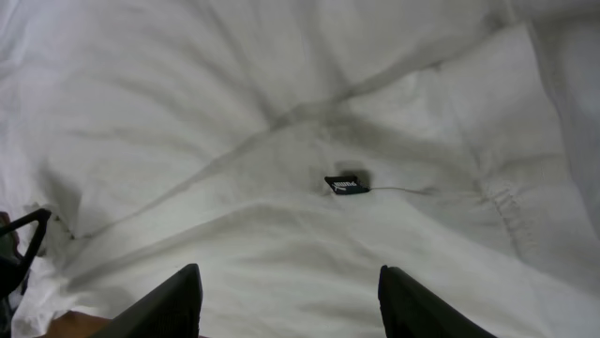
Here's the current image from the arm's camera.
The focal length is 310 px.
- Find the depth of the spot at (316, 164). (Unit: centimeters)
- 15.5cm.
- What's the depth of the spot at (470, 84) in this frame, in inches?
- 4.3in.
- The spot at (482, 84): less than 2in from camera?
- Nope.
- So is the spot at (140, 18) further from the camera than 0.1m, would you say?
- Yep.
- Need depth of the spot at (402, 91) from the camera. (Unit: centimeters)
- 12.3cm.
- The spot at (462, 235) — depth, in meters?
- 0.127m.
